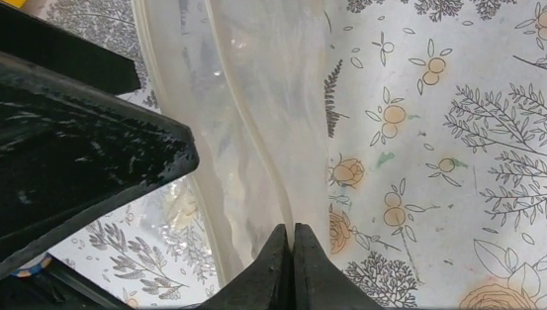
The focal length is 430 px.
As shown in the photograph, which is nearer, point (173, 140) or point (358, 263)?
point (173, 140)

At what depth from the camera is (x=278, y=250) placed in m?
0.113

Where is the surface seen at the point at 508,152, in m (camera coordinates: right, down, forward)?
(0.128, -0.002, 0.226)

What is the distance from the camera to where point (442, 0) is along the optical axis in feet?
0.825

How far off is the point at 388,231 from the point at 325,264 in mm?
160

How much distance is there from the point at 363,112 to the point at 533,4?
108mm

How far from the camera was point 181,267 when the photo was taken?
309 mm

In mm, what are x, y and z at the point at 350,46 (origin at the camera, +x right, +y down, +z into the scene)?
(49, -68, 273)

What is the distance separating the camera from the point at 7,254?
0.096 meters

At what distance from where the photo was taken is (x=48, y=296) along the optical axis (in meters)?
0.358

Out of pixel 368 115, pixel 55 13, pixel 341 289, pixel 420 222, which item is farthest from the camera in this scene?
pixel 55 13

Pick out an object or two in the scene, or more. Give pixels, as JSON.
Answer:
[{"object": "film", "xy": [248, 88]}]

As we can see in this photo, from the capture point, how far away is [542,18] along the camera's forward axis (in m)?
0.227

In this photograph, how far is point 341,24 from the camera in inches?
10.90

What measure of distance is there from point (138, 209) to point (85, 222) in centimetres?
23.2

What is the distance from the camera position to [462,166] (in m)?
0.236

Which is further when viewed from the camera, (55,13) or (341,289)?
(55,13)

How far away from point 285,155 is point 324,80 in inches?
2.14
